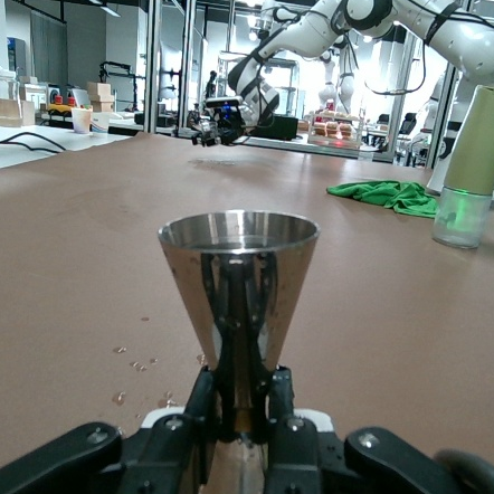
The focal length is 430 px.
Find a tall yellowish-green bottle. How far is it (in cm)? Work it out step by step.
Pixel: (461, 220)
Endpoints: (454, 246), (493, 87)
Apparent size = sqrt((493 - 454)**2 + (246 - 87)**2) = 164 px
Actual size ~ 23.0 cm
Depth = focal length * actual size / apparent size = 430 * 23.0 / 164 = 60.3 cm
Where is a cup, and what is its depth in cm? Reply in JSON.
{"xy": [81, 115], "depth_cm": 160.6}
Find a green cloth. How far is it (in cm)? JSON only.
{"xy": [406, 198], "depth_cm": 90.1}
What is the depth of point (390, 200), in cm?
89.7
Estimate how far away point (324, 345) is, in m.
0.331
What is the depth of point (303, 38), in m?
1.227
